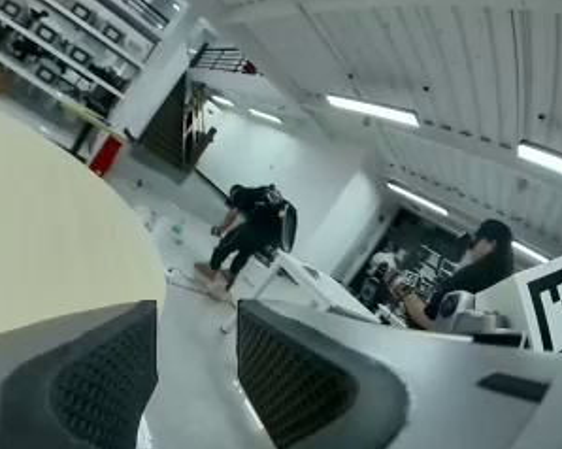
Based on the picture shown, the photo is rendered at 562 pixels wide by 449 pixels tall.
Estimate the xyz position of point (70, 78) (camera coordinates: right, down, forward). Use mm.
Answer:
(-2442, -1681, 2462)

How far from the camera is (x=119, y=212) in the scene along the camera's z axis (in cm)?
89.1

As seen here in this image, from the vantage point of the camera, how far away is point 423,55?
7.933ft

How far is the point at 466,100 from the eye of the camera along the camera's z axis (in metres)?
2.667

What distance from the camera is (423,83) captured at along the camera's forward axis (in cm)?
285.1

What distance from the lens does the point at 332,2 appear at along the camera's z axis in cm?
220.6

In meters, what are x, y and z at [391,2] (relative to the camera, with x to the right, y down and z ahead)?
(0.962, -1.633, 1.827)

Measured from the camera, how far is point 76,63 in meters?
2.298

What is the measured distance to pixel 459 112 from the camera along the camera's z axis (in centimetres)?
292.4

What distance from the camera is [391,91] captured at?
3.369 m

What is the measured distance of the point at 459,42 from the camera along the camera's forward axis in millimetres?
1993

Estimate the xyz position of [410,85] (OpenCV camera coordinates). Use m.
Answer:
(1.542, -1.490, 3.023)
